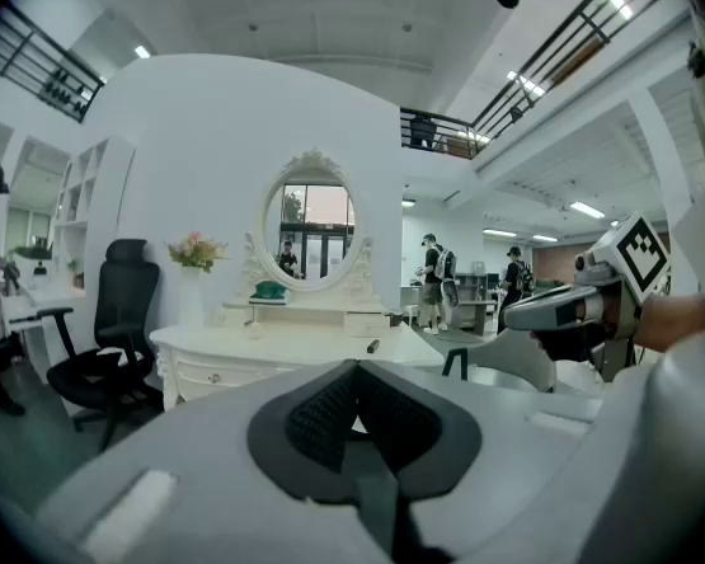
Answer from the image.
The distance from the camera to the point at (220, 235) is 86.3 centimeters.
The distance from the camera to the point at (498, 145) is 184.1 centimeters.
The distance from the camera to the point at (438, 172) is 253.0 centimeters.
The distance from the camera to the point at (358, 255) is 90.0 centimeters.
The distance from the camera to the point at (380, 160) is 90.2 centimeters.
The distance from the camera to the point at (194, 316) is 60.7 centimeters.
